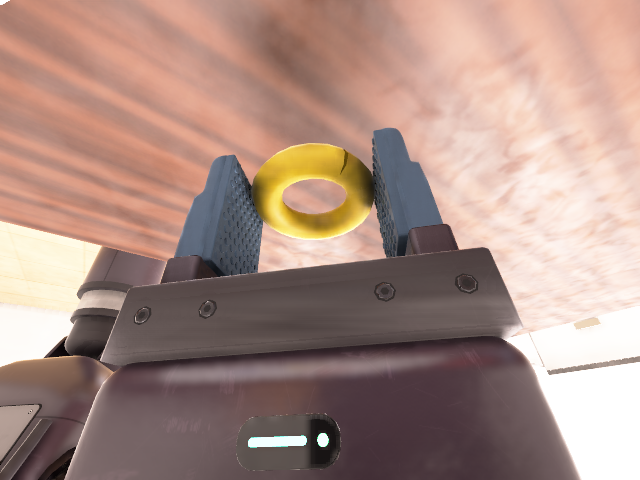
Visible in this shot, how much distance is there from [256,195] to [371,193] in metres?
0.050

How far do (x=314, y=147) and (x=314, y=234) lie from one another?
0.049 meters

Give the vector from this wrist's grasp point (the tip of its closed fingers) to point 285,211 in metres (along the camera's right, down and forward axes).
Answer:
(-0.013, 0.016, 0.006)

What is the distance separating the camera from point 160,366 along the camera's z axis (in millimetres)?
63

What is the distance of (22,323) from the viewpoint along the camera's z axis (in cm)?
259.1

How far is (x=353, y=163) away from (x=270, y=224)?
51 mm

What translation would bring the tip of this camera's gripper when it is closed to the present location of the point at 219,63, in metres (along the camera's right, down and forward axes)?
(-0.061, -0.084, 0.050)

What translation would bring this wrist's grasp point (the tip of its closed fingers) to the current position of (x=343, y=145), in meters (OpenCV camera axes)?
(0.024, -0.050, 0.104)

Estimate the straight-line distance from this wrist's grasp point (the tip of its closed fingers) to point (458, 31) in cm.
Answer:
13.7

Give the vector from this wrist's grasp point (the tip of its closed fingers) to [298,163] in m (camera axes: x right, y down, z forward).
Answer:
(-0.004, 0.000, -0.022)

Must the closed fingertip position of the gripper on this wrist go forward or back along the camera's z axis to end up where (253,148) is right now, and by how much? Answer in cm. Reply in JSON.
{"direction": "forward", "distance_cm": 10.4}

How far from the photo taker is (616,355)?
4.991 feet

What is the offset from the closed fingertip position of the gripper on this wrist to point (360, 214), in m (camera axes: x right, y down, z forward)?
(0.023, 0.017, 0.002)

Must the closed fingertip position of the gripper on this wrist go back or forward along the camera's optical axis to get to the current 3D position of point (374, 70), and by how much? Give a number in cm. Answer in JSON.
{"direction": "forward", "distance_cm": 5.7}

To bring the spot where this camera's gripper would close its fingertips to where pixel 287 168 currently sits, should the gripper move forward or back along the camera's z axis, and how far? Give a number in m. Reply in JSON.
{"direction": "back", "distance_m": 0.020}

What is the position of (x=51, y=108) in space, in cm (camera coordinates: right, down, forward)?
(-19.3, -9.4, 19.9)

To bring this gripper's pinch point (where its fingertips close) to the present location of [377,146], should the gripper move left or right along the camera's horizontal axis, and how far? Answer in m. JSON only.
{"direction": "right", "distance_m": 0.026}

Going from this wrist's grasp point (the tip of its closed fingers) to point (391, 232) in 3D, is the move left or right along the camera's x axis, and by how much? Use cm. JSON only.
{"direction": "right", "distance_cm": 2.7}

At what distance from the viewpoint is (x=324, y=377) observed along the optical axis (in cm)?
5.5

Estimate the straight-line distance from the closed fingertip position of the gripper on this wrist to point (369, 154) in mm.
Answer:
130
